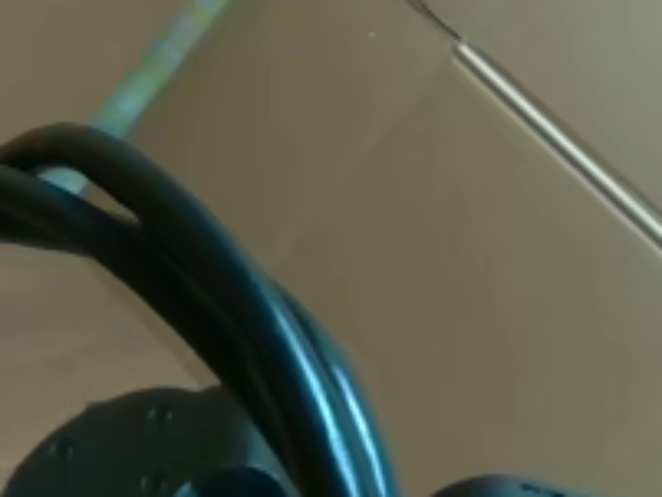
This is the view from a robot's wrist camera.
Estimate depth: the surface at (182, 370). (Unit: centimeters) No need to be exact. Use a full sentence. From the lens, the surface at (182, 370) is about 114 centimeters away.
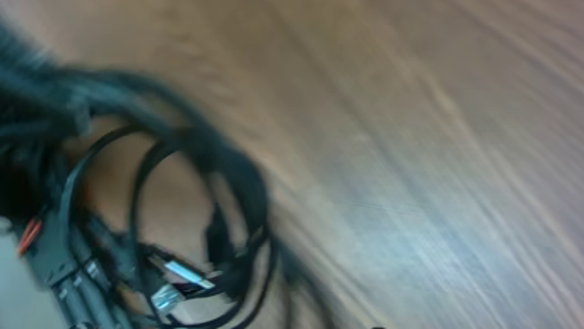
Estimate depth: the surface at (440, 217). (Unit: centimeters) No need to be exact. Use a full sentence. From the lens, the surface at (440, 217) is about 41 centimeters away.
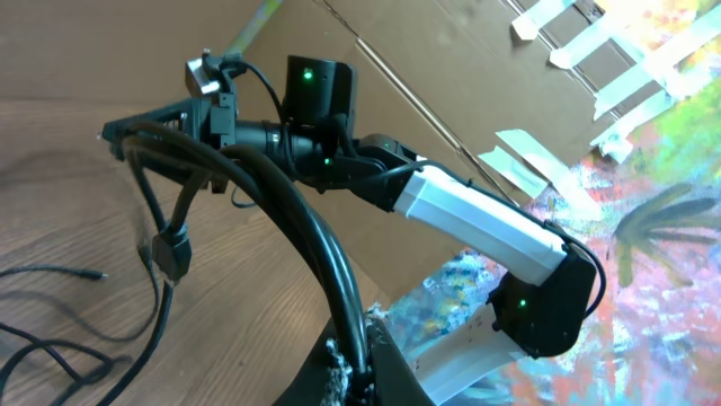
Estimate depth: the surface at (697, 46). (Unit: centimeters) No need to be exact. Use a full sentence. From the lens, the surface at (697, 46) is about 78 centimeters away.
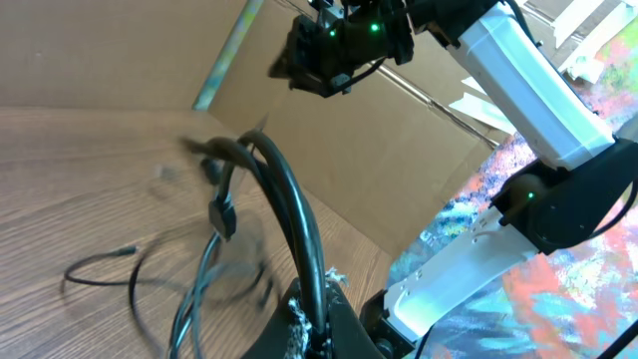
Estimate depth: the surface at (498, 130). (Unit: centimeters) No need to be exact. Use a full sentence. From the lens, the surface at (498, 130) is about 86 centimeters away.
